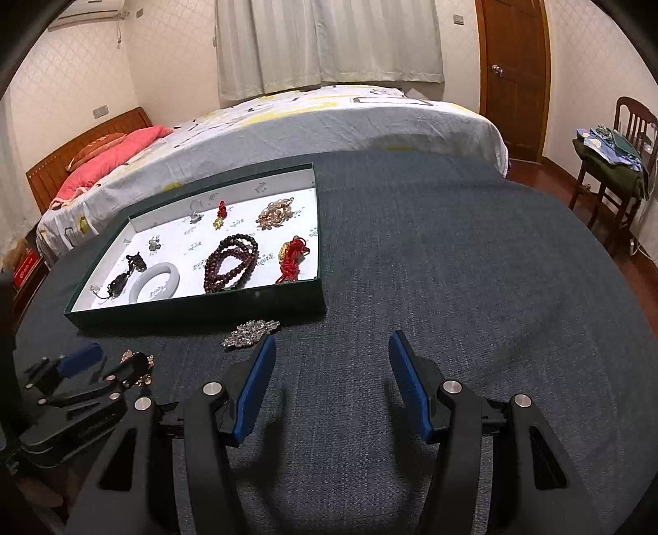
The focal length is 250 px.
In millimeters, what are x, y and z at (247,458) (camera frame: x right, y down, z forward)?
(-49, 106, 113)

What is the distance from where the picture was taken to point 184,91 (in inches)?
54.85

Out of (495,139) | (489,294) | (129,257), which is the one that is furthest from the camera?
(495,139)

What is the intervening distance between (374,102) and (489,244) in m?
0.511

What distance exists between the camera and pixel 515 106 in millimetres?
1351

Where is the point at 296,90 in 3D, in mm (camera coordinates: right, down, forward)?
(-257, -1324, 1434)

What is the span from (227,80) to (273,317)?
80.66 inches

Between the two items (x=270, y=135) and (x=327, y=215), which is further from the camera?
(x=270, y=135)

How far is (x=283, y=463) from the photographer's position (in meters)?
0.111

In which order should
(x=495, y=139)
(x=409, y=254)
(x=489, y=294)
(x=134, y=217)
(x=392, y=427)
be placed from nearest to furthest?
(x=392, y=427), (x=489, y=294), (x=409, y=254), (x=134, y=217), (x=495, y=139)

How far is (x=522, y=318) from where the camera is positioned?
151 mm

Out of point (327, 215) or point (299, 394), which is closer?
point (299, 394)

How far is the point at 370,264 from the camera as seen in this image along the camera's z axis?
211mm

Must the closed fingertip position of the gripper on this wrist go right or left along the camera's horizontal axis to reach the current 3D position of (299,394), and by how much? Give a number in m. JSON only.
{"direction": "left", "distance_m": 0.021}

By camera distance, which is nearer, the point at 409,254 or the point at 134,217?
the point at 409,254

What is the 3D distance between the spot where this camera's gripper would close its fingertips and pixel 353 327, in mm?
43

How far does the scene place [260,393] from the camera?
9.0 cm

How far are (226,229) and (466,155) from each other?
1.719ft

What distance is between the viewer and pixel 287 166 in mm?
452

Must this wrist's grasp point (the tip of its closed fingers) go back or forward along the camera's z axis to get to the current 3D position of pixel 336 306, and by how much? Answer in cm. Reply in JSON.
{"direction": "forward", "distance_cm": 5.6}

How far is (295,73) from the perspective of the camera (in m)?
1.337

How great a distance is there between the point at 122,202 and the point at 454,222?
874 mm

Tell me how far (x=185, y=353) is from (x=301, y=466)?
0.123m

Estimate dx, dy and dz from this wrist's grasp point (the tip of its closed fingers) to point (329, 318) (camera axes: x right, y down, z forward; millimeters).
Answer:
(-4, -7, 49)

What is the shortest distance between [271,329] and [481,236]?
8.41 inches

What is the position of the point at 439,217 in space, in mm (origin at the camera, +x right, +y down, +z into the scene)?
(114, -63, 248)

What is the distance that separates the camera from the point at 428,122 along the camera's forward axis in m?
0.442
